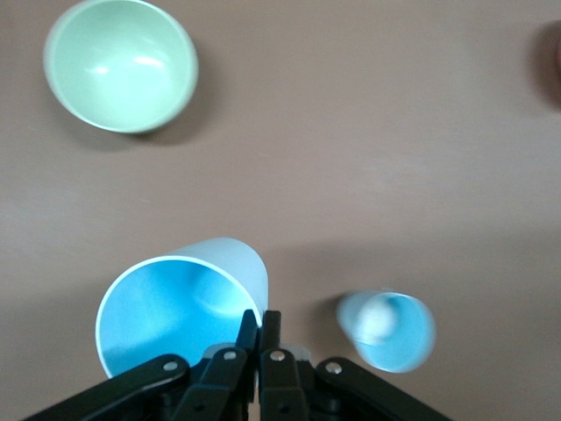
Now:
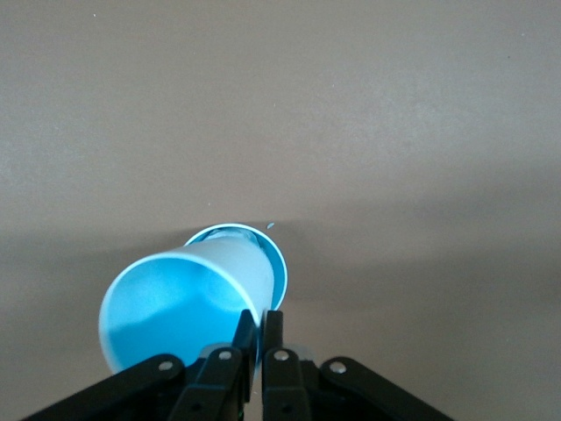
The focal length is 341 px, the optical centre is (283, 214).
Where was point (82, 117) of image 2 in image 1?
[258, 224]
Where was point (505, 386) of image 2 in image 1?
out of view
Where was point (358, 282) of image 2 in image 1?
[452, 327]
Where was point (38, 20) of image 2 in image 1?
[229, 162]
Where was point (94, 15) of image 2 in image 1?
[264, 155]
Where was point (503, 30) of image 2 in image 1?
[525, 139]
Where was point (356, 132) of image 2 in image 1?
[439, 217]
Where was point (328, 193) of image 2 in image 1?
[425, 262]
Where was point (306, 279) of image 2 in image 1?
hidden
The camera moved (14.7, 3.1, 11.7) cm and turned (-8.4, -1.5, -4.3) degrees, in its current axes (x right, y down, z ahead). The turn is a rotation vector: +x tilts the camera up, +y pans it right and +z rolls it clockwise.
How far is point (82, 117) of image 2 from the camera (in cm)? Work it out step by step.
Match in image 1: (258, 224)
Lens distortion: small
Corrected for the turn = (258, 224) rotated by (8.4, 1.5, 4.3) degrees = (268, 172)
Parallax in x = 268 - 82 = 186 px
Pixels from centre = 268 - 283 = -15 px
Depth = (focal length · move right - pixels from centre · move ahead) / parallax = (341 · 14.7 - (-15) · 11.7) / 186 = (5012.7 - (-175.5)) / 186 = 5188.2 / 186 = 27.9 cm
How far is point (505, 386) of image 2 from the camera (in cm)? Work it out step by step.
Match in image 1: out of view, so can't triangulate
Depth by eye ≈ 36.3 cm
